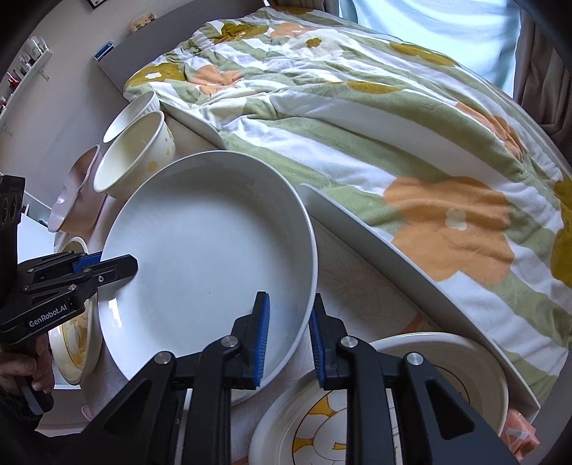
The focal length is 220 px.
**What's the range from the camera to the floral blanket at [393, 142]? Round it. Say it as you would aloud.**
thirty-six centimetres

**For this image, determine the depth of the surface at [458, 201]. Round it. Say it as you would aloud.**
thirty centimetres

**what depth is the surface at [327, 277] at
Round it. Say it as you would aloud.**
fourteen centimetres

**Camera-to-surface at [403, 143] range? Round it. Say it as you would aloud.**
thirty-five centimetres

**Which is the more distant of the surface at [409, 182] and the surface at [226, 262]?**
the surface at [409, 182]

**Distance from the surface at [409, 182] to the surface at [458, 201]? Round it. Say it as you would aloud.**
ten centimetres

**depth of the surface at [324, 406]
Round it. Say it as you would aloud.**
eleven centimetres

